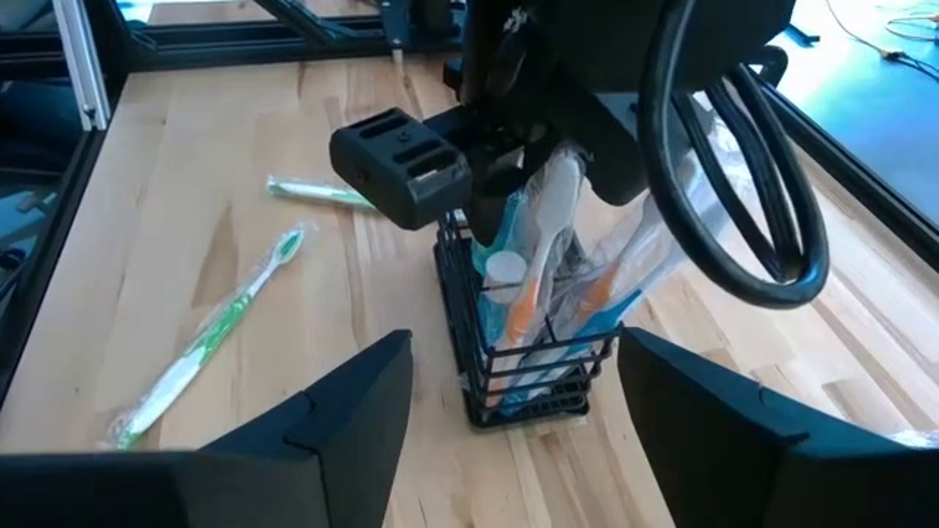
The gap from the gripper tips to the toothbrush located at (187, 365) is around 291mm.
